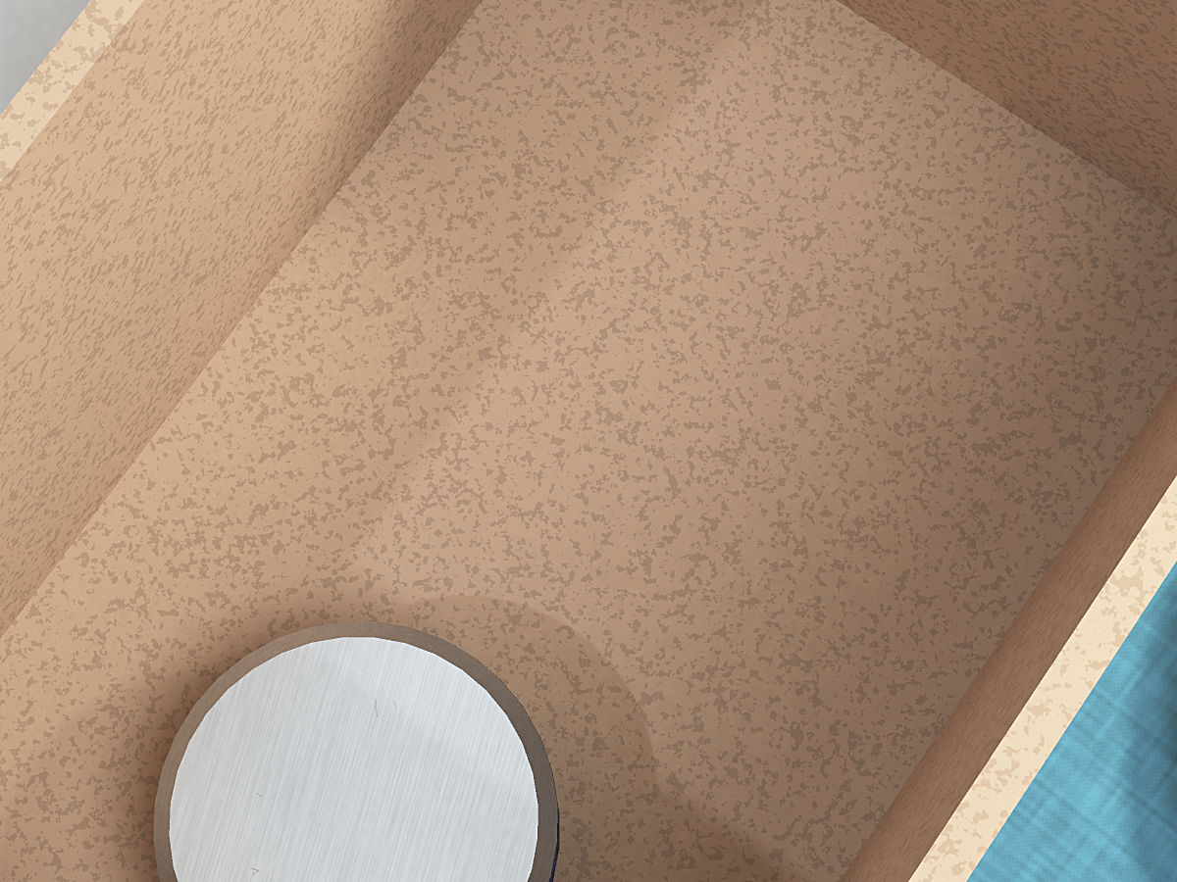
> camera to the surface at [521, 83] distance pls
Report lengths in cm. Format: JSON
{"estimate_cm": 59.1}
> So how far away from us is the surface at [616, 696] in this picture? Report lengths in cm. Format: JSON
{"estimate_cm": 55.9}
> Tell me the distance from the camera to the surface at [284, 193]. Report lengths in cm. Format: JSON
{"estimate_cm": 55.0}
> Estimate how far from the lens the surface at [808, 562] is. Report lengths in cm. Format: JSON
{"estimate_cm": 56.6}
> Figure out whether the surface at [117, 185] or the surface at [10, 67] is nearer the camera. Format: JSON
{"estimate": "surface at [117, 185]"}
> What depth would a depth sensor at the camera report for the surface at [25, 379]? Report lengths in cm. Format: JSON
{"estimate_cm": 47.7}
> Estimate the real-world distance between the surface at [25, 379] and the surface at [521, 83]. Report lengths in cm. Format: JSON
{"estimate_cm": 16.4}
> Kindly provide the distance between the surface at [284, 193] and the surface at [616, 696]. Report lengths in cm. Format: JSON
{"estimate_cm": 13.4}
